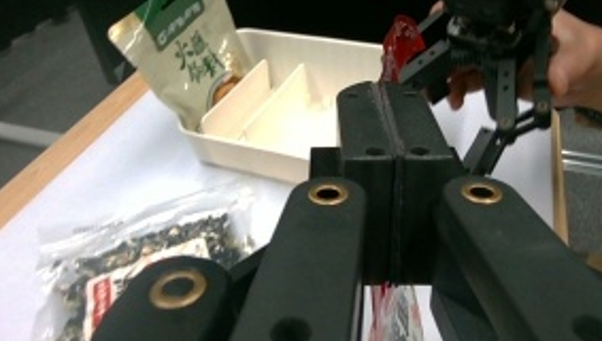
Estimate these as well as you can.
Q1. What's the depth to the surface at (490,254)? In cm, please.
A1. Estimated at 6.0 centimetres.

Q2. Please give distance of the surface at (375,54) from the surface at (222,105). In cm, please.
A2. I get 16.9 centimetres.

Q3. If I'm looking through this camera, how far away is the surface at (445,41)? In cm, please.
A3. Somewhere near 29.4 centimetres.

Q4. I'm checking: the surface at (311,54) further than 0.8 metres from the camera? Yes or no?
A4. No.

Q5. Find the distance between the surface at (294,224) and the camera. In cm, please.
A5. About 7.1 centimetres.

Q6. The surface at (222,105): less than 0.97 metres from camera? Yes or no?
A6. Yes.

